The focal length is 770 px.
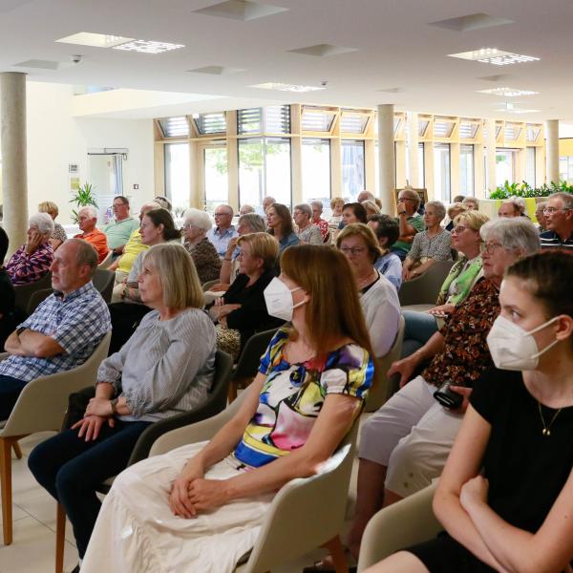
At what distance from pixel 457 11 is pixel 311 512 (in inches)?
248

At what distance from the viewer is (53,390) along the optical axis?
134 inches

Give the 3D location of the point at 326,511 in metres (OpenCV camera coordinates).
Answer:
(0.12, 0.67, 2.27)

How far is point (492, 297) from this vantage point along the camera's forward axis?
2984 mm

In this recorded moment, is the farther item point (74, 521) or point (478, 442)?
point (74, 521)

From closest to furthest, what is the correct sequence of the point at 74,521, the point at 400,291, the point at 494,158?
1. the point at 74,521
2. the point at 400,291
3. the point at 494,158

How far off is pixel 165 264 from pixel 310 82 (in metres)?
9.78

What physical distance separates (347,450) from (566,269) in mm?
891

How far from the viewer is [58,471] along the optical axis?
9.33ft

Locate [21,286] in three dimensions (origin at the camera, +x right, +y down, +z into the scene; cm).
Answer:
(-212, 0, 613)

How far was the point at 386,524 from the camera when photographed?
188 cm

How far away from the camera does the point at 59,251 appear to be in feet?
12.2

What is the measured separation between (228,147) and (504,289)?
16999mm

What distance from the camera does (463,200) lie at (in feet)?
38.8

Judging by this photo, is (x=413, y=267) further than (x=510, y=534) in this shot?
Yes

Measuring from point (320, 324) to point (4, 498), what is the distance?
1.76m

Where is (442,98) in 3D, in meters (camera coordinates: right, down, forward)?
(3.12, -3.74, 15.28)

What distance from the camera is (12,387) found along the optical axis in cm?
357

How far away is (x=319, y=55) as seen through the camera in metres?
9.80

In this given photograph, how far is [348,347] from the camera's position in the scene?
2.39 meters

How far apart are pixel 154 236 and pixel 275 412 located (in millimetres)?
3751

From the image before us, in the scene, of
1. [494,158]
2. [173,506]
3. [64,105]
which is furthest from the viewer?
[494,158]

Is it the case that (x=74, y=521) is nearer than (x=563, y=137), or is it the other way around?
(x=74, y=521)
